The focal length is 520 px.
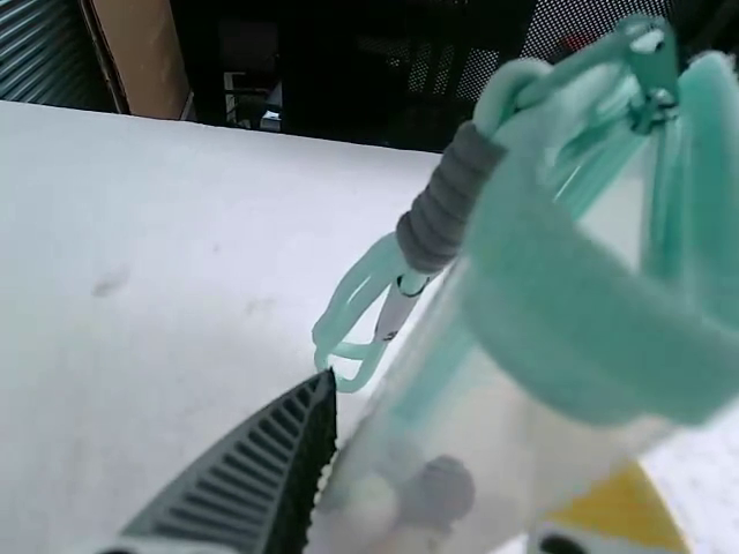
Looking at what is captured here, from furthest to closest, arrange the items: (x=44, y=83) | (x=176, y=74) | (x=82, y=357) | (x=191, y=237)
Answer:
(x=176, y=74), (x=44, y=83), (x=191, y=237), (x=82, y=357)

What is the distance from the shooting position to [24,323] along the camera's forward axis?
28.6 cm

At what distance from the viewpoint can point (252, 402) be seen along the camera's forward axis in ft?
0.891

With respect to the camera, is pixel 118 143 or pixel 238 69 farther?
pixel 238 69

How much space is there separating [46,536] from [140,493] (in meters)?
0.038

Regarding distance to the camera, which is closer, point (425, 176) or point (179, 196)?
point (179, 196)

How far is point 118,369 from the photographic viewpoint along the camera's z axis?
0.899 ft

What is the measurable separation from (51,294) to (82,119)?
0.666 feet

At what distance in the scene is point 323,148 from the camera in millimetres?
464

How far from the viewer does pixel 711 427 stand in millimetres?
299

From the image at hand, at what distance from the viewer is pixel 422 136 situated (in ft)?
2.100

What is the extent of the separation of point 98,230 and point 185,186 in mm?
73

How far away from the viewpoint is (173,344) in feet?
0.953

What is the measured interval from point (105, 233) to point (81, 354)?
10.0 centimetres

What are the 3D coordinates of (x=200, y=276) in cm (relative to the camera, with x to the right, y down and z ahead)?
(-10.8, -0.1, 33.1)

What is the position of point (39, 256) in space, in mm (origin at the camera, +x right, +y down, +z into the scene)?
(-204, -13, 324)

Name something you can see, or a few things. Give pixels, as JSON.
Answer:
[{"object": "pouch wall", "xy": [543, 347]}, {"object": "pen", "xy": [445, 208]}]

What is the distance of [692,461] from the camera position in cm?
28.5
